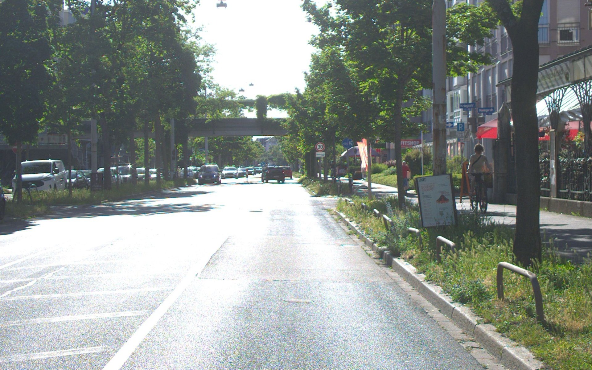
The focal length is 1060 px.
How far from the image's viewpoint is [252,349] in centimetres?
894

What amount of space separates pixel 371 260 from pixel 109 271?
5.01 m

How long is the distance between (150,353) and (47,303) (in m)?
3.26

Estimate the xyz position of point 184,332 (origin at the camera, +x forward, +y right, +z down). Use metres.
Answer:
(9.92, -1.03, 1.41)

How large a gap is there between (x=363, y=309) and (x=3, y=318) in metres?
3.88

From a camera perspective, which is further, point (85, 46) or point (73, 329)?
point (85, 46)

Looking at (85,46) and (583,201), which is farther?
(85,46)

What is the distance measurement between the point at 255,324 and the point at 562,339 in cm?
323

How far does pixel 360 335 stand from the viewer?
9920 millimetres

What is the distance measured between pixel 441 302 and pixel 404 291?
1566mm

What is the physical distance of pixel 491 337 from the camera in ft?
30.1

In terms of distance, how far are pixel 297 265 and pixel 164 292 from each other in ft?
14.0

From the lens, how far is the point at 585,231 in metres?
19.8

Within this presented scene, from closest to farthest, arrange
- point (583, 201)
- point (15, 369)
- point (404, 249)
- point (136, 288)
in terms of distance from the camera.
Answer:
point (15, 369) < point (136, 288) < point (404, 249) < point (583, 201)

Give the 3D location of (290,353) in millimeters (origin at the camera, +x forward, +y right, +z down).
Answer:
(8867, -30, 1436)

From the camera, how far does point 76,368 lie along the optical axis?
26.4 ft

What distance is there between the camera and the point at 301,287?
45.3ft

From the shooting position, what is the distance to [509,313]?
33.1ft

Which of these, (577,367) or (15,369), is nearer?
(577,367)

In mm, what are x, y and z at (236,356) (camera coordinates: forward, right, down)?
(8713, -470, 1437)

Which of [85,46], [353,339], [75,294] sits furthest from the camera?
[85,46]

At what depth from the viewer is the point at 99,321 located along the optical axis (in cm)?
1047

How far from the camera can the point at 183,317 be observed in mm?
11006
